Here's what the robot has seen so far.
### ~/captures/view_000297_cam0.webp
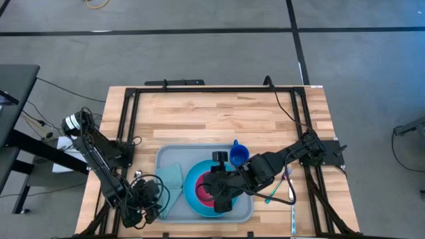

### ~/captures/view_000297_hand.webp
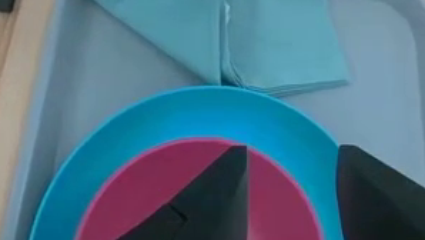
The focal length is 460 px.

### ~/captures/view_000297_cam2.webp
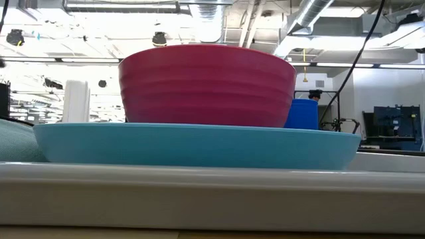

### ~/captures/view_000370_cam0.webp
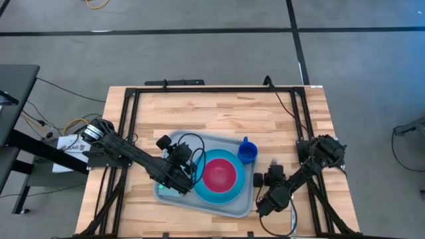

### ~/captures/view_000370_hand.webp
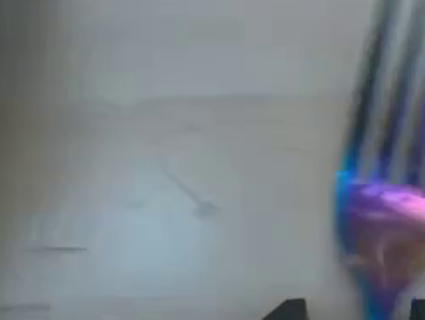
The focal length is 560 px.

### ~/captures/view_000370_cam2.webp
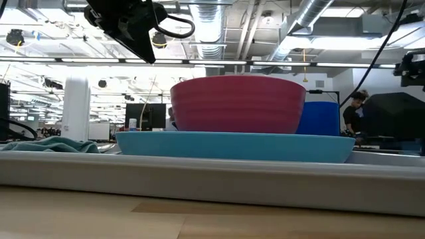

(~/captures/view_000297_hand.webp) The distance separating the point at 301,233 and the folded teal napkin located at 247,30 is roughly 19.1 centimeters.
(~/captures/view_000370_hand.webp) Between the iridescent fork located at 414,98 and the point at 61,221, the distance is 7.8 centimeters.
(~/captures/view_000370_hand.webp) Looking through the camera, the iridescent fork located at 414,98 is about 12.0 centimeters away.
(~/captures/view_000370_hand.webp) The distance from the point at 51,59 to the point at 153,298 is 5.7 centimeters.
